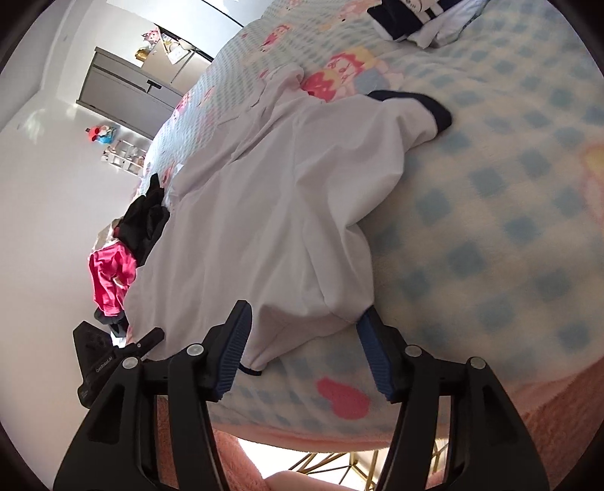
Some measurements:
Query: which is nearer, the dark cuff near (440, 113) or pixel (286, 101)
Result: The dark cuff near (440, 113) is in front.
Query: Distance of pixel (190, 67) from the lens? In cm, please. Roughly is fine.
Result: 149cm from the camera.
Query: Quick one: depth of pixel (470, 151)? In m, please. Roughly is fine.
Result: Around 0.08m.
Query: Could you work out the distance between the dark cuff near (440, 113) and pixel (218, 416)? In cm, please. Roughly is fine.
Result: Estimated: 35cm.
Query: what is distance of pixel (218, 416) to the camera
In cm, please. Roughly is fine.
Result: Approximately 21cm.
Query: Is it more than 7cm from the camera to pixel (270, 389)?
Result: yes
